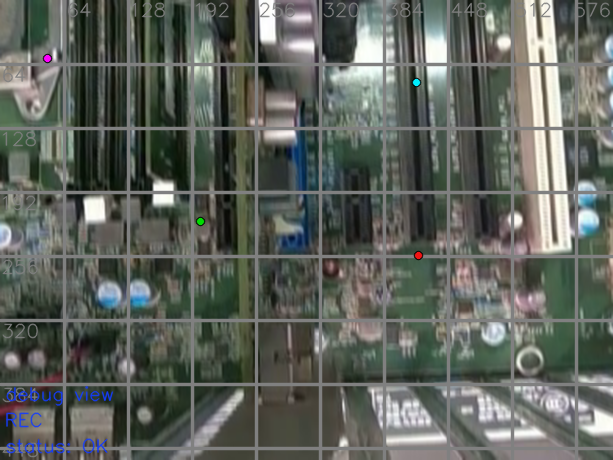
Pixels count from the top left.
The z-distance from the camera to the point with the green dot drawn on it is 20.5 cm.
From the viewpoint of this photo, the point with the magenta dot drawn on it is 21.3 cm away.
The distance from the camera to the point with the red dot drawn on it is 20.2 cm.
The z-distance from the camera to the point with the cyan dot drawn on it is 20.6 cm.
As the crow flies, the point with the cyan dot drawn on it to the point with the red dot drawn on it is 5.8 cm.
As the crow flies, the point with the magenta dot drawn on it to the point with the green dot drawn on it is 7.8 cm.
